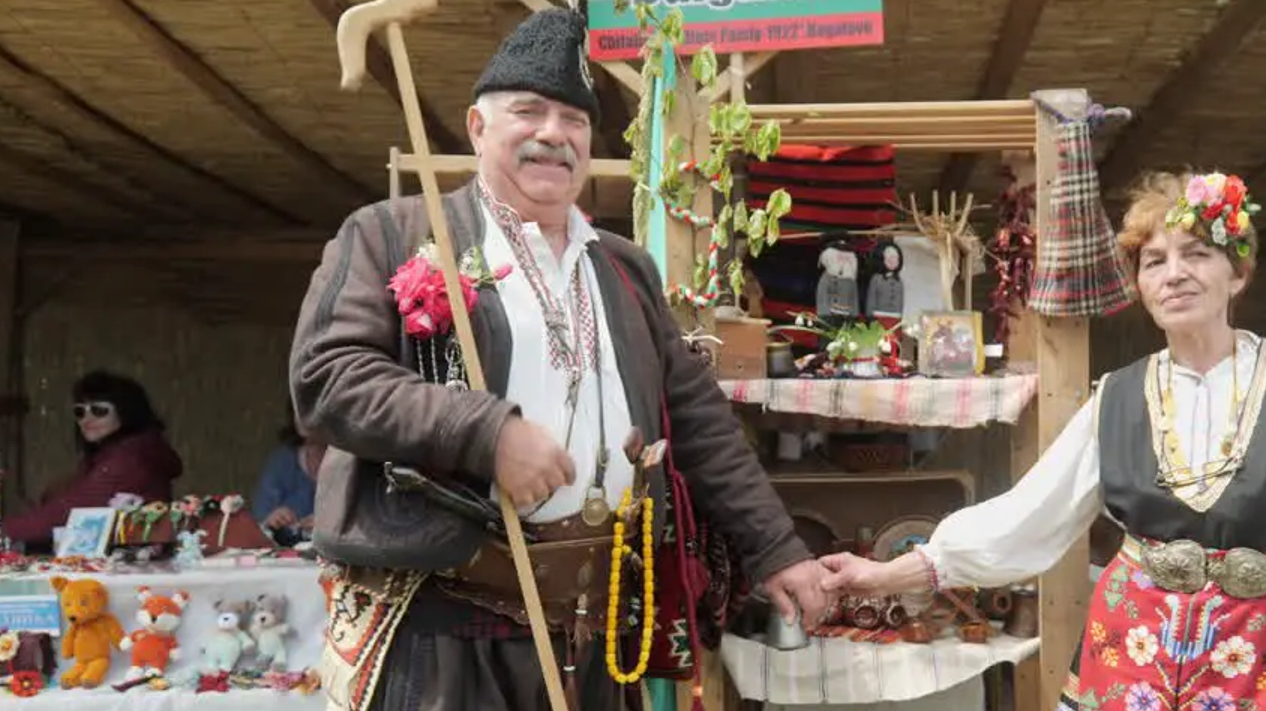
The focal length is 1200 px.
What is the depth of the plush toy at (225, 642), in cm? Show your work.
Edges: (225, 602), (225, 673)
Physical size ≈ 23.7 cm
Apparent size = 673 − 602 = 71 px
Depth = focal length × physical size ÷ apparent size = 1200 × 23.7 ÷ 71 = 400.6 cm
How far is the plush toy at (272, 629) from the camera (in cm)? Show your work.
Edges: (263, 594), (277, 672)
Physical size ≈ 26.2 cm
Apparent size = √((277 − 263)² + (672 − 594)²) = 79 px
Depth = focal length × physical size ÷ apparent size = 1200 × 26.2 ÷ 79 = 398.0 cm
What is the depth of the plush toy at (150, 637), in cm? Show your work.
Edges: (149, 588), (125, 687)
Physical size ≈ 33.8 cm
Apparent size = √((149 − 125)² + (687 − 588)²) = 102 px
Depth = focal length × physical size ÷ apparent size = 1200 × 33.8 ÷ 102 = 397.6 cm
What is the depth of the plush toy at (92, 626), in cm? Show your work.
Edges: (84, 577), (92, 688)
Physical size ≈ 36.4 cm
Apparent size = √((92 − 84)² + (688 − 577)²) = 111 px
Depth = focal length × physical size ÷ apparent size = 1200 × 36.4 ÷ 111 = 393.5 cm
